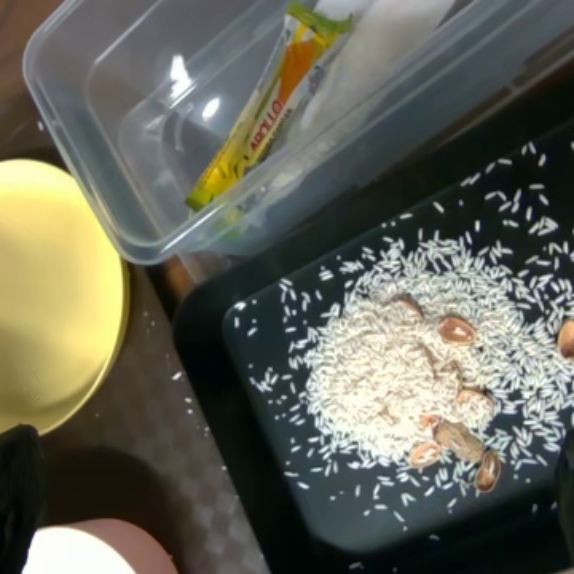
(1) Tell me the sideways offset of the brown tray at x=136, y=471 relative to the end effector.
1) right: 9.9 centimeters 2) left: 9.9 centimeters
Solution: 2
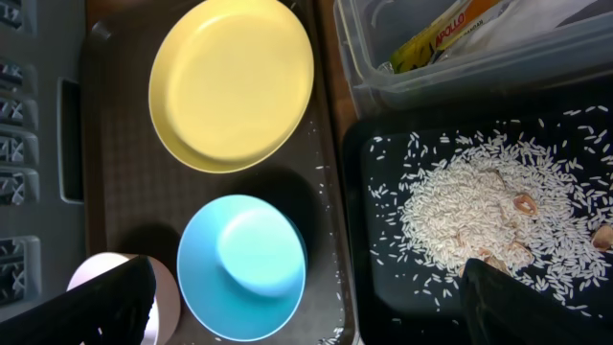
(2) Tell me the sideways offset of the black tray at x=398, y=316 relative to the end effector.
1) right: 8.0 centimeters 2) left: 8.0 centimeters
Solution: 1
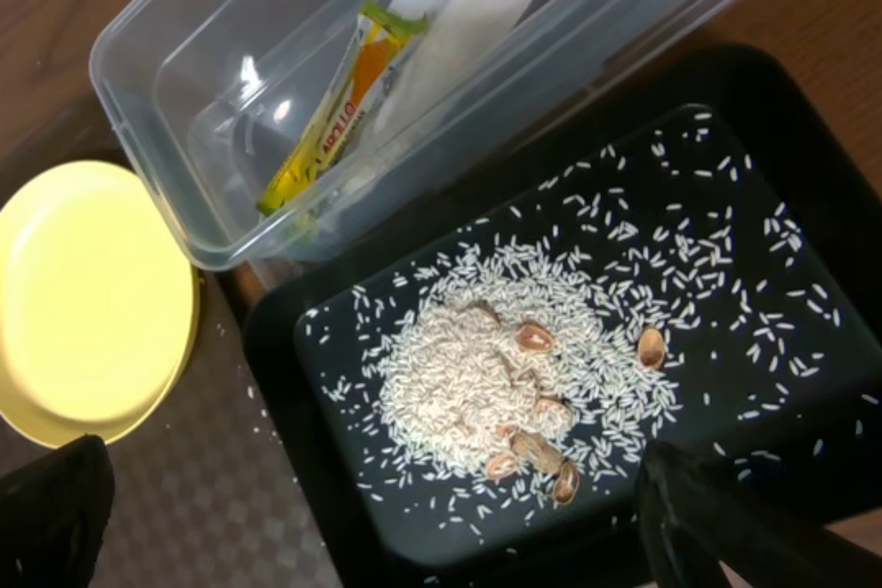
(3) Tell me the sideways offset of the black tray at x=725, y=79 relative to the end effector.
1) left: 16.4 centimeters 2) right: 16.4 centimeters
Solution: 2
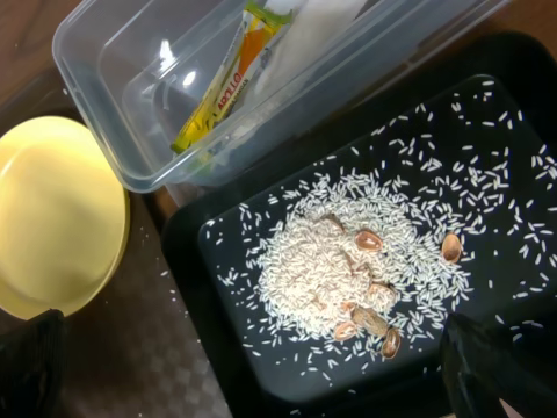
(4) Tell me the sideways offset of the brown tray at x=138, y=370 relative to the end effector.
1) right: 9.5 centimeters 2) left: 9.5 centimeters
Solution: 2
